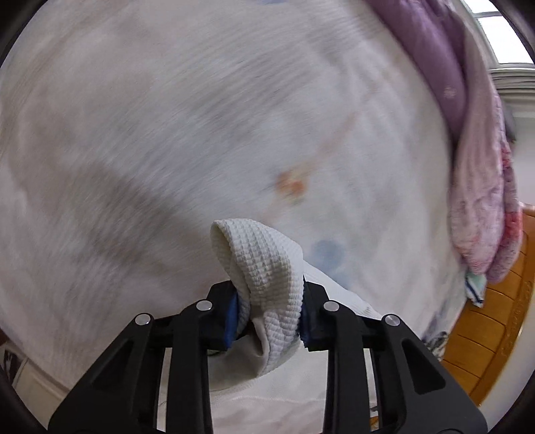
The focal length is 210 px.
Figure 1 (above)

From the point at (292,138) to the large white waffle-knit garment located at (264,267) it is 15.5 cm.
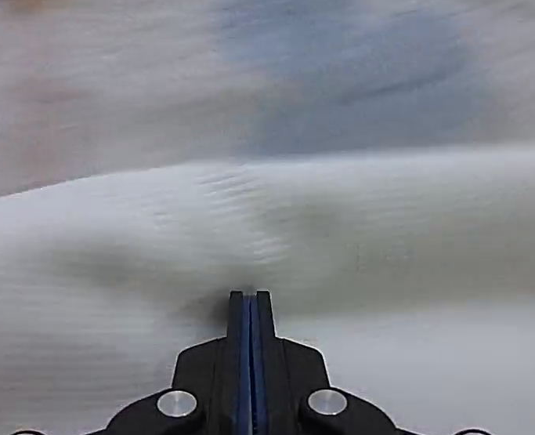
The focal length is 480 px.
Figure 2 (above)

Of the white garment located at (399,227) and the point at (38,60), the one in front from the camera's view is the white garment located at (399,227).
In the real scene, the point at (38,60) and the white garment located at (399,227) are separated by 13.9 cm, point to point.
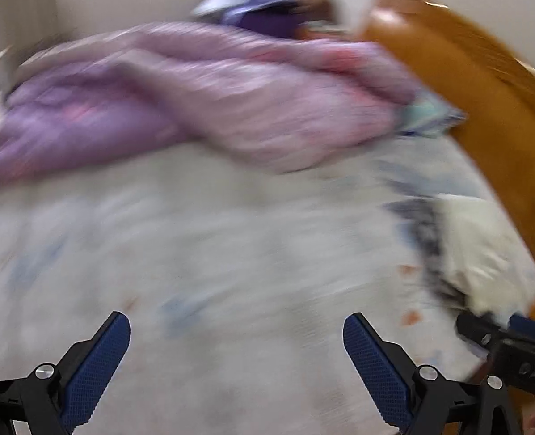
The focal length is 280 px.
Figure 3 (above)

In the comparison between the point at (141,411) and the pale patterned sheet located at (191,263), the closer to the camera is the point at (141,411).
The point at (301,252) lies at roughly 65.4 cm from the camera.
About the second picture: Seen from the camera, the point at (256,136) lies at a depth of 15.9 cm.
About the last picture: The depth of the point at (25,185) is 62.8 cm.
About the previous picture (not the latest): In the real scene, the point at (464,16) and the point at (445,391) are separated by 13.5 cm, point to point.
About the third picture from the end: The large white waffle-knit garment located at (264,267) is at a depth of 8.9 cm.
